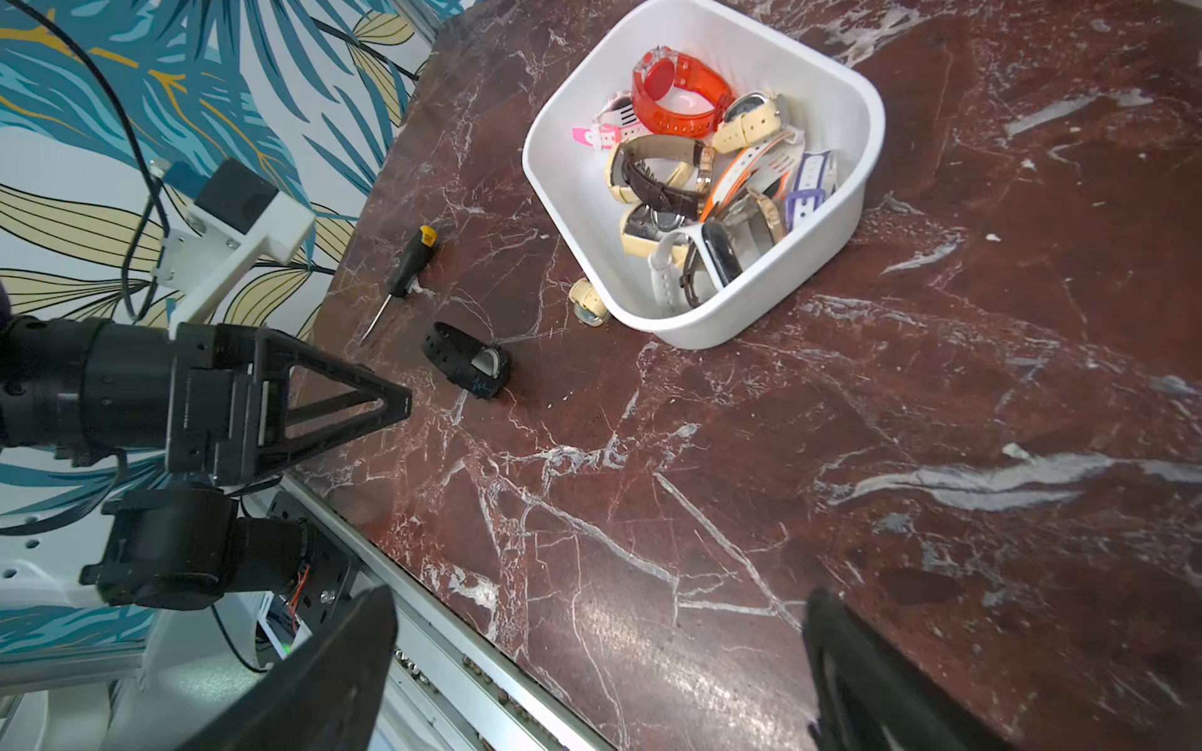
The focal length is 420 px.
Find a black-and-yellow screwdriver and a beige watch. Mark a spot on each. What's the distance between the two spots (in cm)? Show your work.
Black-and-yellow screwdriver: at (419, 248), depth ≈ 48.8 cm
Beige watch: at (753, 118), depth ≈ 23.7 cm
Offset in the image plane ≈ 28.8 cm
Depth offset = 48.8 - 23.7 = 25.1 cm
Straight-line distance = √(offset in the image plane² + depth offset²) = √(28.8² + 25.1²) = 38.2 cm
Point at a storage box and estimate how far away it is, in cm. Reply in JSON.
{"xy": [753, 56], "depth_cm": 26.5}
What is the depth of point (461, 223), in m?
0.491
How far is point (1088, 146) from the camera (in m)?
0.203
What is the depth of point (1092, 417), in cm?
17.6
